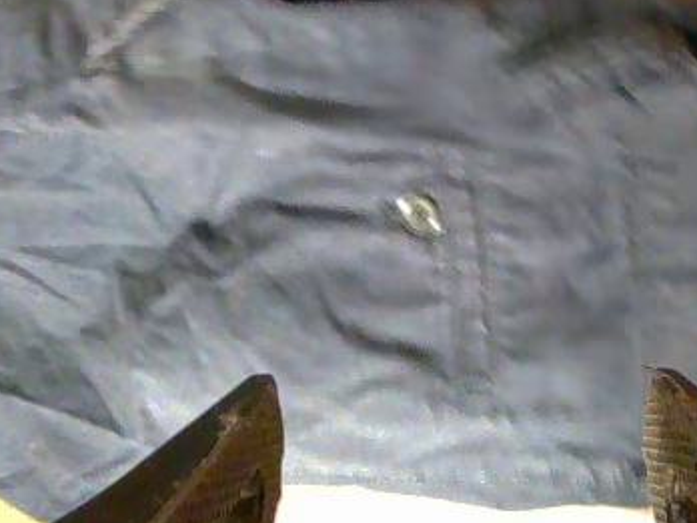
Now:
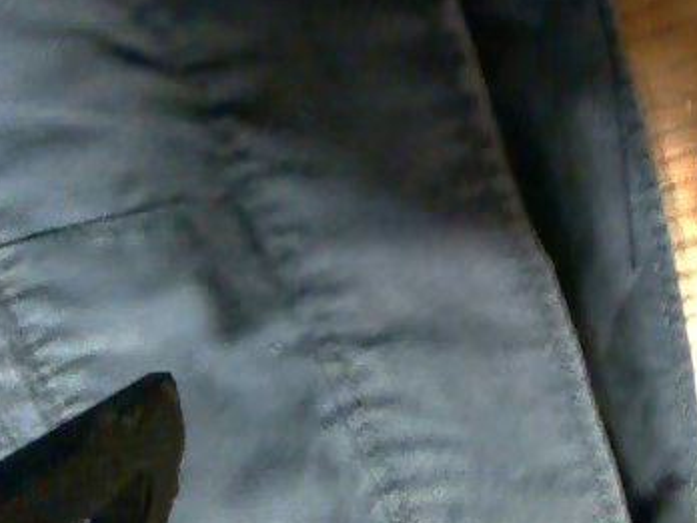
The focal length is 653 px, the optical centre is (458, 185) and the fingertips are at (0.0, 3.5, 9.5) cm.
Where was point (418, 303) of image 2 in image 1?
out of view
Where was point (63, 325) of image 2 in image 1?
[510, 246]
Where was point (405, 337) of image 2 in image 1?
[687, 278]
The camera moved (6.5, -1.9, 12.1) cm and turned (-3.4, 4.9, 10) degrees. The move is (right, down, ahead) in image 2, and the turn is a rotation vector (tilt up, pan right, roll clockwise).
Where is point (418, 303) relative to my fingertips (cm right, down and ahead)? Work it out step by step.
In image 1: out of view, so can't triangulate
Depth ≈ 11.7 cm
Right of the camera = (x - centre x) * depth / focal length = (418 - 458) * 11.7 / 653 = -0.7 cm
Down from the camera = (y - centre y) * depth / focal length = (303 - 185) * 11.7 / 653 = 2.1 cm
From the fingertips = (right, down, depth) - fingertips = (-0.7, 2.1, 11.7) - (0.0, 3.5, 9.5) = (-0.7, -1.4, 2.2) cm
Between the fingers? no
